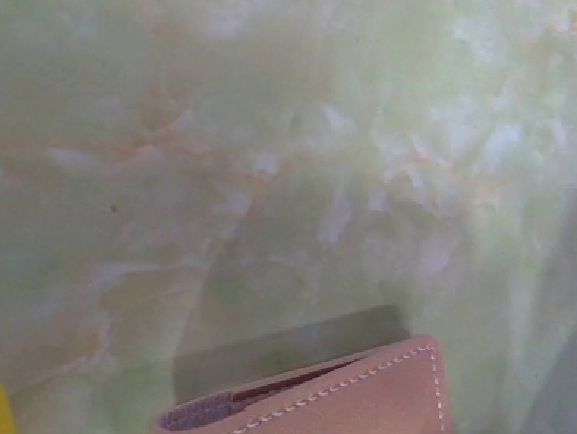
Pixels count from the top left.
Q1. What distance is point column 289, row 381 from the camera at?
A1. about 0.126 m

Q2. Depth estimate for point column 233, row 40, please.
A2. about 0.122 m

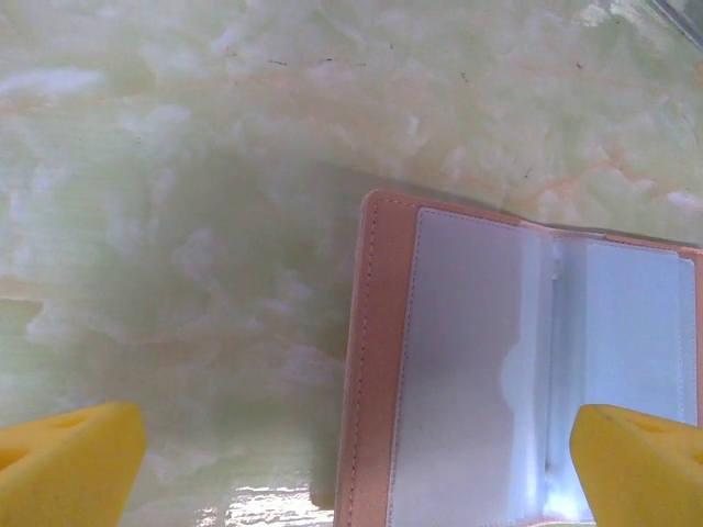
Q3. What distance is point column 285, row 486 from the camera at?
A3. about 0.130 m

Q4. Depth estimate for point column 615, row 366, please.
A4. about 0.154 m

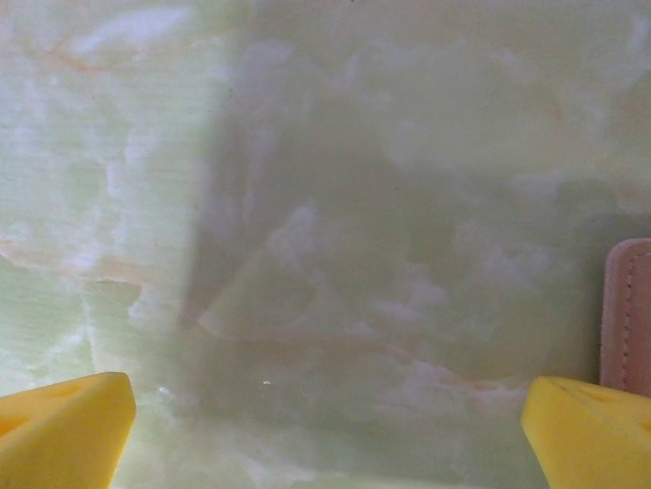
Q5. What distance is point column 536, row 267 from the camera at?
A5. about 0.089 m

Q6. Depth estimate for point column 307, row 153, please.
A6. about 0.092 m

